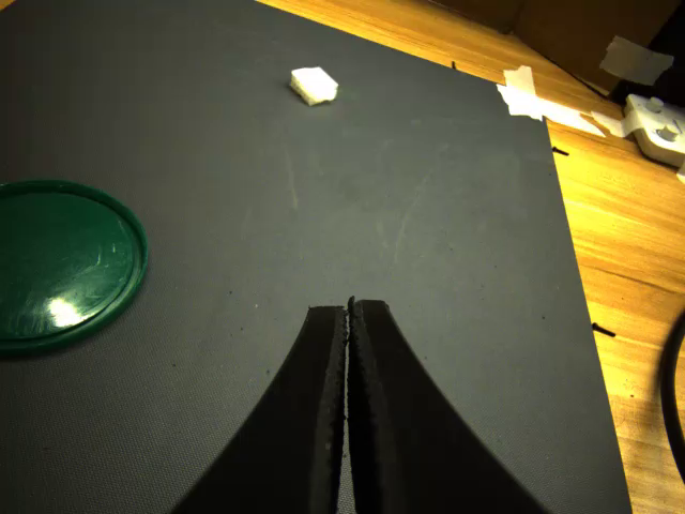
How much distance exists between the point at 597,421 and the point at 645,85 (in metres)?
0.322

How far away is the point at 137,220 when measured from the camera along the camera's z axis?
0.279m

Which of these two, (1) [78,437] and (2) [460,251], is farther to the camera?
(2) [460,251]

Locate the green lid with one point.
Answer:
(59, 262)

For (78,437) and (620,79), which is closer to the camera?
(78,437)

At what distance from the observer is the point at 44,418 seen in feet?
0.751

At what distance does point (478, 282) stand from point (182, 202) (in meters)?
0.152

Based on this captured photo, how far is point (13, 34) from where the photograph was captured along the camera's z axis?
34.0 cm

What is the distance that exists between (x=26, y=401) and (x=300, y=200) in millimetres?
154

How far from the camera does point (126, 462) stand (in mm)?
227

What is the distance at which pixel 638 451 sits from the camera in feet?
0.983

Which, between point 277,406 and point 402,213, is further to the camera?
point 402,213

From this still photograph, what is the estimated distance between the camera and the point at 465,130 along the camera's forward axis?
1.336 feet

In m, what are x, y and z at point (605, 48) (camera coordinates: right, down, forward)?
(0.204, -0.161, 0.508)

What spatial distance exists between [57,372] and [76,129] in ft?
0.422

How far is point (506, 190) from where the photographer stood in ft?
1.259

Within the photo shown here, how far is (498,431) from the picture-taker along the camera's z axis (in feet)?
0.924

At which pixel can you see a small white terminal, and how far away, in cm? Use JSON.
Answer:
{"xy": [313, 85], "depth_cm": 37.8}

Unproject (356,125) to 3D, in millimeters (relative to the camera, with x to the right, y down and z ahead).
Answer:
(9, -76, 378)
